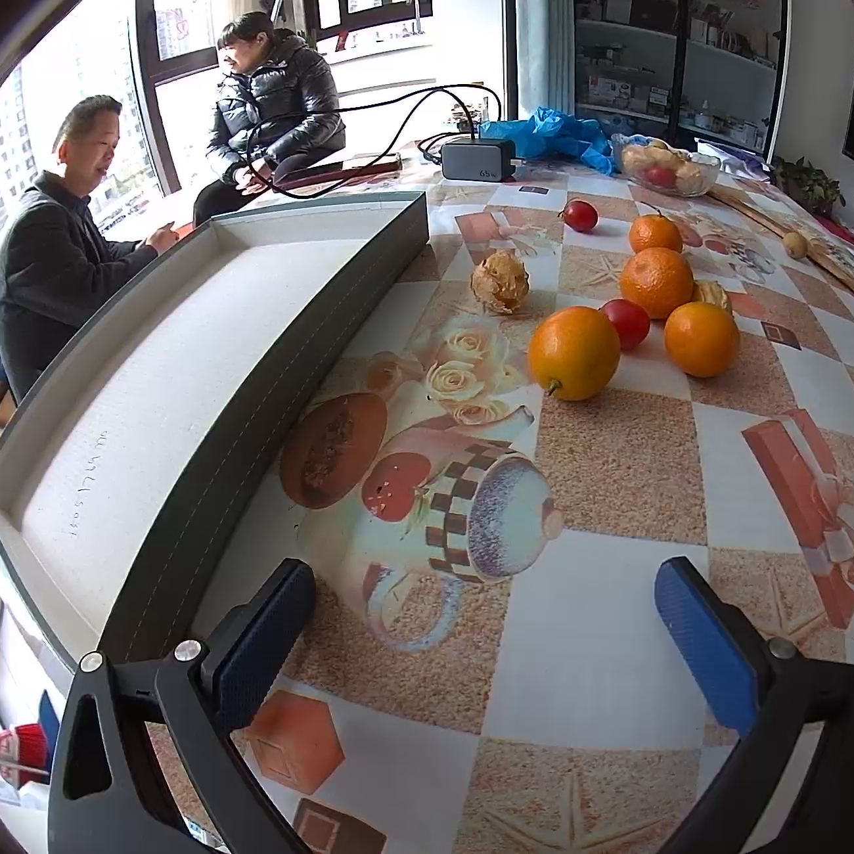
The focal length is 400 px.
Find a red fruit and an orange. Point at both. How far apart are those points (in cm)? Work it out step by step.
Red fruit: at (626, 315), depth ≈ 15.8 cm
Orange: at (575, 351), depth ≈ 13.2 cm
Difference across the image ≈ 3.8 cm
Depth difference = 15.8 - 13.2 = 2.6 cm
Straight-line distance = √(difference across the image² + depth difference²) = √(3.8² + 2.6²) = 4.6 cm
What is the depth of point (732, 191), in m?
0.38
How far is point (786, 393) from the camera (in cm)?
15.6
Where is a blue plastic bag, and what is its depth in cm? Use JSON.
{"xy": [550, 131], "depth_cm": 33.7}
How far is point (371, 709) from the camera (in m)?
0.09
